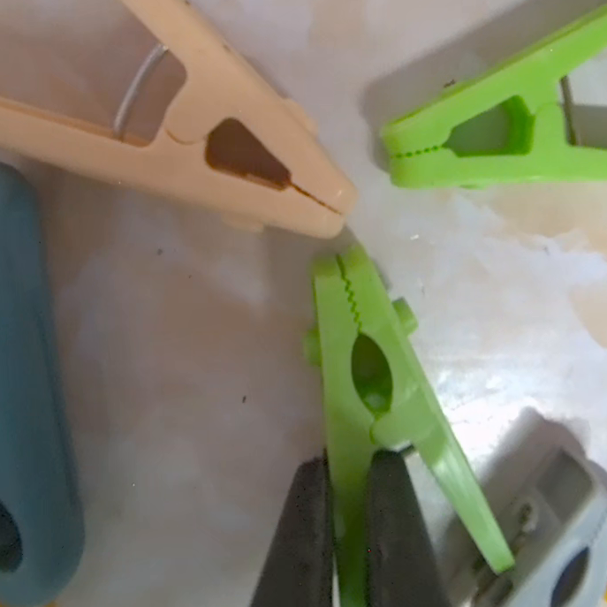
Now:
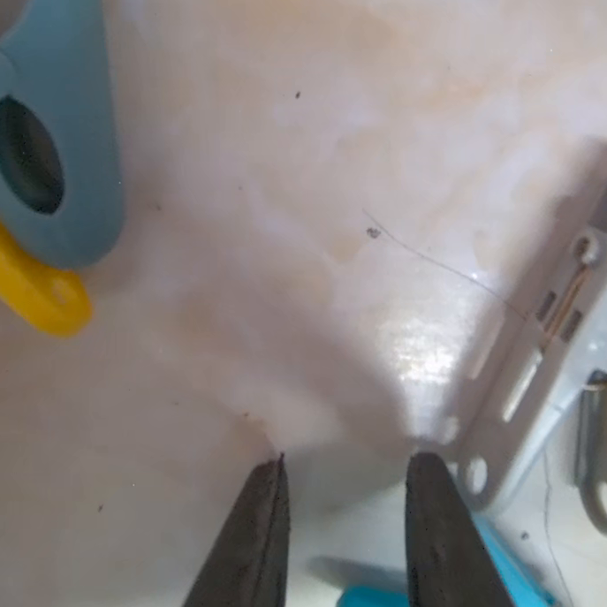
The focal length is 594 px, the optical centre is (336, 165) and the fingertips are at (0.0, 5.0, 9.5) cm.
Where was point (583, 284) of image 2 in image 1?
[520, 552]
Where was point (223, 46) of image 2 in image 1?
[172, 364]
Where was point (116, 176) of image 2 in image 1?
[74, 508]
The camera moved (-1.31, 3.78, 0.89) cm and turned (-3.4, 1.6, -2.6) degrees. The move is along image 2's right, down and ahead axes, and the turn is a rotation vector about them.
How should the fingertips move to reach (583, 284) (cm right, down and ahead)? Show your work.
Match in image 1: (520, 552)
Lens distortion: small
Without the rotation = (520, 552) rotated by (3.4, -1.6, 2.6) degrees = (480, 508)
Parallax in y = 508 − 284 = 224 px
Pixels from centre = 508 − 165 = 343 px
Depth = (focal length × move down − pixels from centre × move ahead) ÷ parallax = (594 × 3.78 − 343 × 0.89) ÷ 224 = (2245.32 − 305.27) ÷ 224 = 1940.05 ÷ 224 = 8.7 cm
Right of the camera = (x − centre x) × depth ÷ focal length = (583 − 336) × 8.7 ÷ 594 = 3.6 cm
Down from the camera = (y − centre y) × depth ÷ focal length = (284 − 165) × 8.7 ÷ 594 = 1.7 cm
From the fingertips = (right, down, depth) − fingertips = (3.6, 1.7, 8.7) − (0.0, 5.0, 9.5) = (3.6, -3.3, -0.8) cm
Between the fingers? no
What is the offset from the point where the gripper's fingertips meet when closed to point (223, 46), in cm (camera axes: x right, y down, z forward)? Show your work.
Match in image 1: (172, 364)
Lens distortion: small
Without the rotation = (172, 364) rotated by (3.4, -1.6, 2.6) degrees = (149, 319)
Parallax in y = 319 − 46 = 273 px
Pixels from centre = 319 − 165 = 154 px
Depth = (focal length × move down − pixels from centre × move ahead) ÷ parallax = (594 × 3.78 − 154 × 0.89) ÷ 273 = (2245.32 − 137.06) ÷ 273 = 2108.26 ÷ 273 = 7.7 cm
Right of the camera = (x − centre x) × depth ÷ focal length = (223 − 336) × 7.7 ÷ 594 = -1.5 cm
Down from the camera = (y − centre y) × depth ÷ focal length = (46 − 165) × 7.7 ÷ 594 = -1.5 cm
From the fingertips = (right, down, depth) − fingertips = (-1.5, -1.5, 7.7) − (0.0, 5.0, 9.5) = (-1.5, -6.5, -1.8) cm
Between the fingers? no
